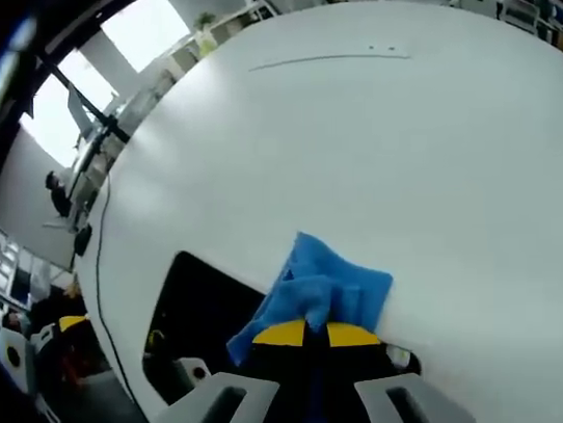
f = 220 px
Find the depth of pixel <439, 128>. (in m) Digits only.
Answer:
0.151
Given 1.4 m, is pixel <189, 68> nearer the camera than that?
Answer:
No.
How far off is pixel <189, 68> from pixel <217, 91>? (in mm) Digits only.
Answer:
4282
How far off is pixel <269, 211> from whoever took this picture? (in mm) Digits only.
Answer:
182
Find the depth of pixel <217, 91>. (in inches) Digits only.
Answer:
14.7
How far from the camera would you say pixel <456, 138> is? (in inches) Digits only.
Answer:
5.5
